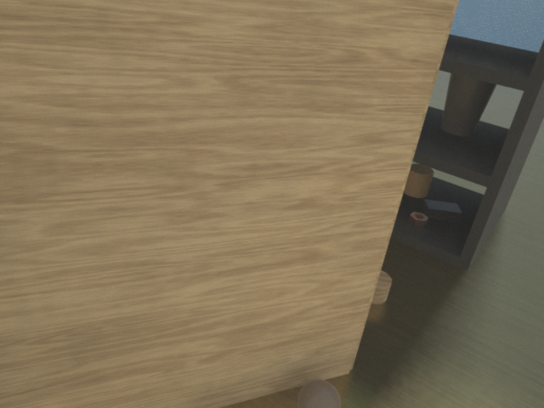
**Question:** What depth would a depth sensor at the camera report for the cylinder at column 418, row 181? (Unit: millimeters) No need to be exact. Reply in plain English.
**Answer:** About 831 mm.

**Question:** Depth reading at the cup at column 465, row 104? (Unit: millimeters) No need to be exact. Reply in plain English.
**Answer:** It's 735 mm away.

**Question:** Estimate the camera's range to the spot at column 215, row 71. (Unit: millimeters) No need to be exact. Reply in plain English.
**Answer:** Roughly 281 mm.

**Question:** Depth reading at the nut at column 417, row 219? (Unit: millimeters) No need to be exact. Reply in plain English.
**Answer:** Estimated at 748 mm.

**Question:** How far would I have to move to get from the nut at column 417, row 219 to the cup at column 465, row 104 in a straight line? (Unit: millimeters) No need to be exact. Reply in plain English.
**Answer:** The distance is about 193 mm.

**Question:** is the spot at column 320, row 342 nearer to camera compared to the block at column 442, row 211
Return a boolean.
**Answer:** true

